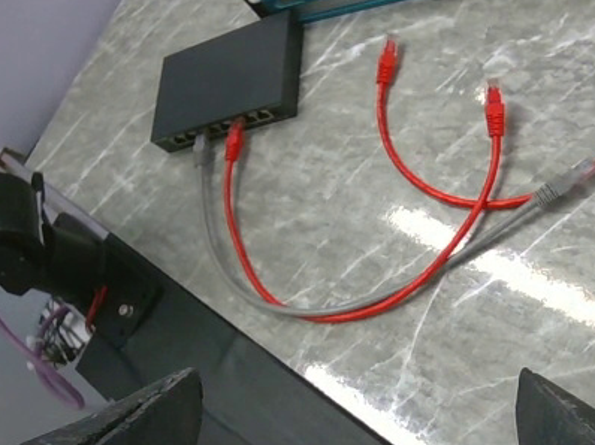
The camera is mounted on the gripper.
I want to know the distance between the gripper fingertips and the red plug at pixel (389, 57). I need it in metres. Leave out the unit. 0.408
